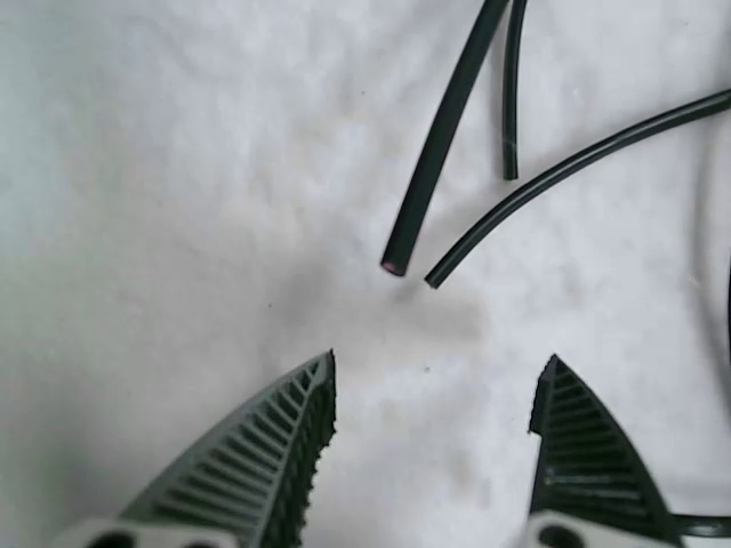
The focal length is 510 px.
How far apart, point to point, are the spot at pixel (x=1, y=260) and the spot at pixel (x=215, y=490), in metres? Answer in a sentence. As the crow flies, the spot at pixel (x=1, y=260) to the spot at pixel (x=215, y=490) is 0.12 metres.
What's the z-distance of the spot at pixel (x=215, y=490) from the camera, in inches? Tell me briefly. The spot at pixel (x=215, y=490) sits 3 inches from the camera.
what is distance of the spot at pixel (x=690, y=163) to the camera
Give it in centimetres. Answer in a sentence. Seen from the camera, the spot at pixel (x=690, y=163) lies at a depth of 13 centimetres.
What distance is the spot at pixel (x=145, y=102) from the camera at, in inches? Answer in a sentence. The z-distance from the camera to the spot at pixel (x=145, y=102) is 6 inches.
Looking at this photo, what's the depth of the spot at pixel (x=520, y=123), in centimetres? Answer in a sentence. The spot at pixel (x=520, y=123) is at a depth of 13 centimetres.
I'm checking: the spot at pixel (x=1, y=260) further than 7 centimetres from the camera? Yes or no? Yes
